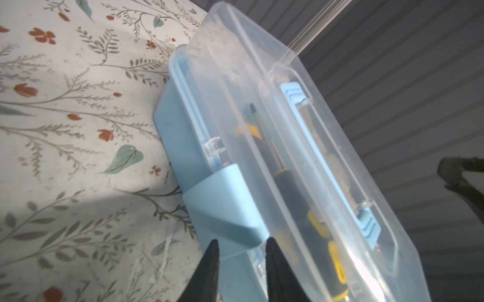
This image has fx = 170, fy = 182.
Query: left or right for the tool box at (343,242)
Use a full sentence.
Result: The side of the gripper that the tool box at (343,242) is on is the right.
